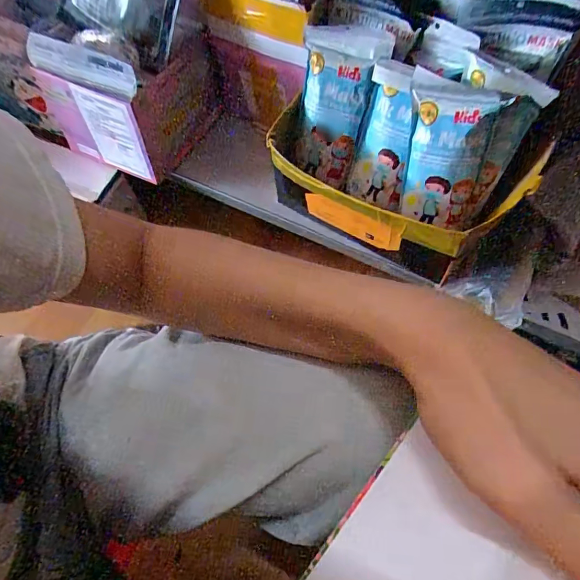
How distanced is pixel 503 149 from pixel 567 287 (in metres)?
0.23

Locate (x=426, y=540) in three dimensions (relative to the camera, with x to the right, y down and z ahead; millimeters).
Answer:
(51, 94, 151)

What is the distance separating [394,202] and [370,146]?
0.254 feet

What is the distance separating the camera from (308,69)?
542 mm

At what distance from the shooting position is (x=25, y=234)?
21.3 centimetres

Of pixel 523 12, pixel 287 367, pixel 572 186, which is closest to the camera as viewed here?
pixel 287 367

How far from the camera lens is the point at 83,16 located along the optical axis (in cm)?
57.7

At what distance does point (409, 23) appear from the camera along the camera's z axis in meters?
0.50

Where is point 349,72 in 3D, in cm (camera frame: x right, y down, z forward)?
(7.2, -26.1, 52.0)

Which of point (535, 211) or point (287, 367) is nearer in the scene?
point (287, 367)

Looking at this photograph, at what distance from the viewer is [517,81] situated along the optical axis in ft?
1.46

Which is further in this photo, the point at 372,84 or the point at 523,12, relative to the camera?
the point at 372,84

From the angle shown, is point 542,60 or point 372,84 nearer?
point 542,60

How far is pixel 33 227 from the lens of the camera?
21.6cm

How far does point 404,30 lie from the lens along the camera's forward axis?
1.662 feet

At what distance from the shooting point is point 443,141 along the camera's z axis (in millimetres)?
475

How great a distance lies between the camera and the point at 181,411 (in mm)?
268

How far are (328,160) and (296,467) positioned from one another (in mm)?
466

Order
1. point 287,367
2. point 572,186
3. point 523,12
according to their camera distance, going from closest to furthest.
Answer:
point 287,367, point 523,12, point 572,186

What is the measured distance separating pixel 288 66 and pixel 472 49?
0.24m

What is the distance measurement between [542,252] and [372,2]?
1.217 feet

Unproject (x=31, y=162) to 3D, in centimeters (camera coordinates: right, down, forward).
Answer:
(-13.8, -6.7, 22.7)

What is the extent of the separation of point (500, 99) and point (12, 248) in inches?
17.80
